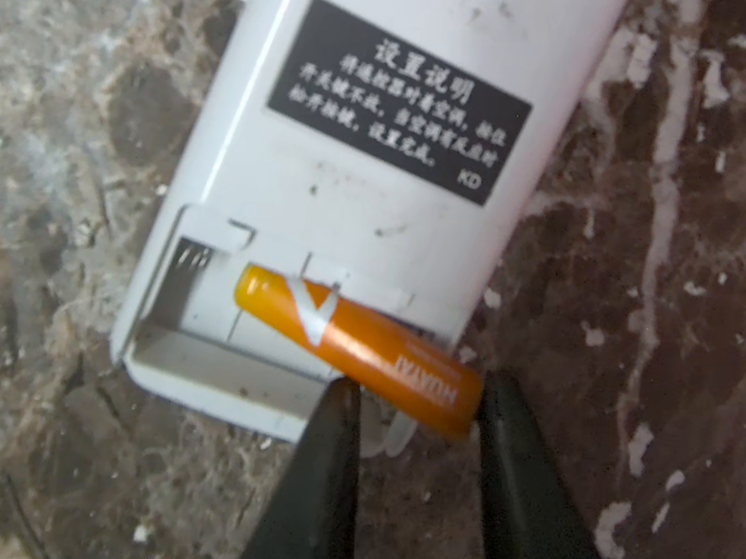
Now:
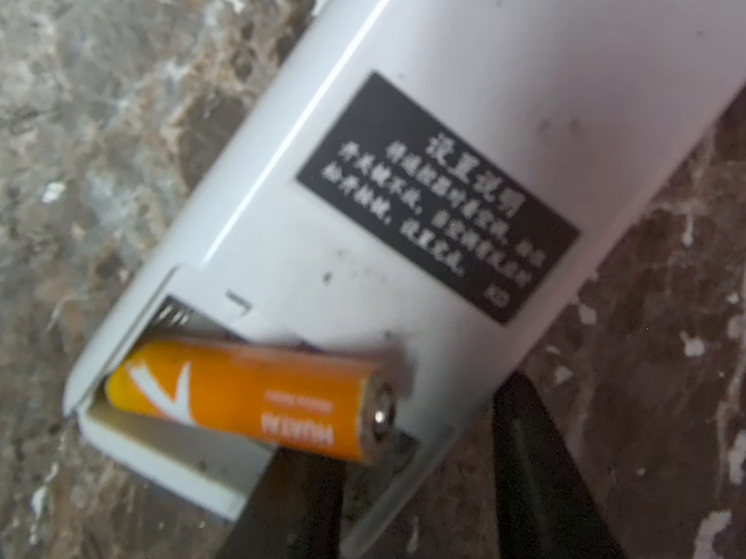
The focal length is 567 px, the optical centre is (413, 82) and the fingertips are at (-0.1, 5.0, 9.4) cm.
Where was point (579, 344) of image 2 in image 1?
[483, 326]
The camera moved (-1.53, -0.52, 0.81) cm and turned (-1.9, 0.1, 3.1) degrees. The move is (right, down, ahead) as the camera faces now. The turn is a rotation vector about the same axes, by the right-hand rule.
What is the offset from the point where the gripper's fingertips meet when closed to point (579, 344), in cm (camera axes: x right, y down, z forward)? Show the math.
Same point in image 1: (483, 326)
Lens distortion: small
Corrected for the turn = (483, 326) rotated by (1.9, -0.1, -3.1) degrees = (493, 300)
Parallax in x = 493 - 579 = -86 px
Pixels from centre = 493 - 413 = 80 px
Depth = (focal length × move right - pixels from centre × move ahead) / parallax = (567 × (-1.53) - 80 × 0.81) / (-86) = (-867.51 - 64.8) / (-86) = -932.31 / (-86) = 10.8 cm
Right of the camera ≈ 3.2 cm
Down from the camera ≈ 4.7 cm
From the fingertips = (right, down, depth) - fingertips = (3.2, 4.7, 10.8) - (-0.1, 5.0, 9.4) = (3.3, -0.3, 1.4) cm
Between the fingers? maybe
